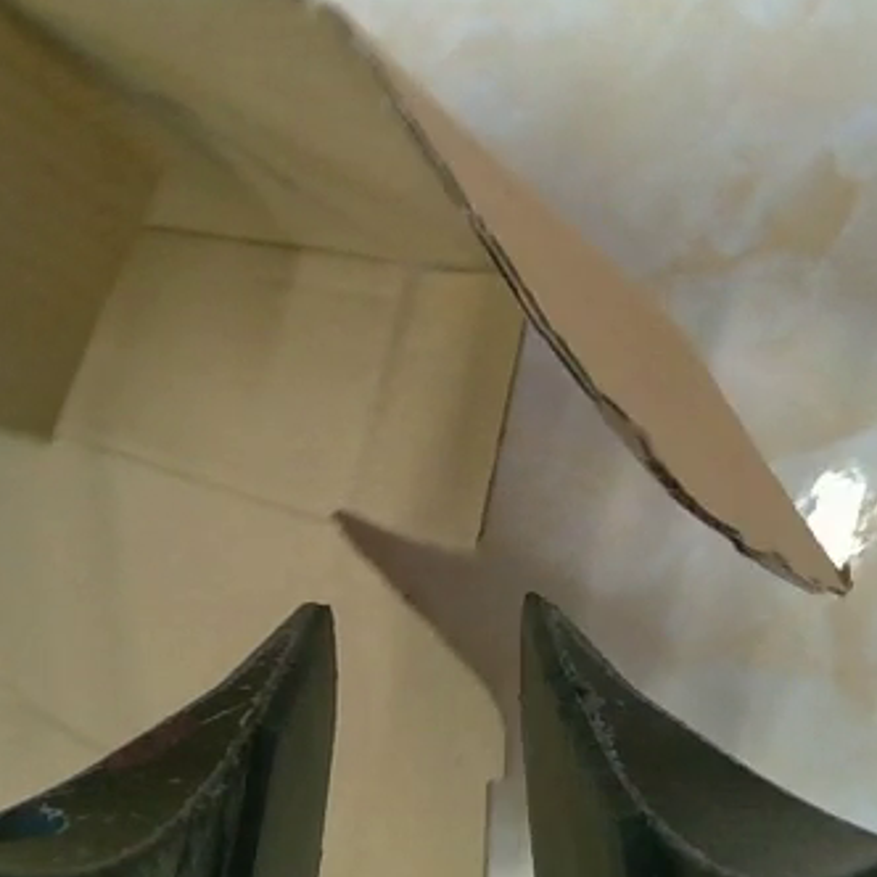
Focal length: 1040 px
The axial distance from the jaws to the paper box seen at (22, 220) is 26 mm.
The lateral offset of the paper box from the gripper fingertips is 49 mm to the left.
